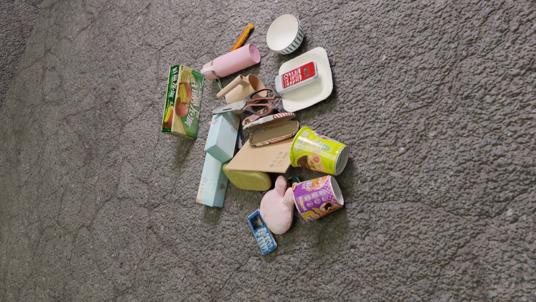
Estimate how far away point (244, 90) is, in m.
1.126
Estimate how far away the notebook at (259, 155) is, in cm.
108.5
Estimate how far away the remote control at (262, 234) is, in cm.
108.5
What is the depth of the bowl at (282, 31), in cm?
113.8
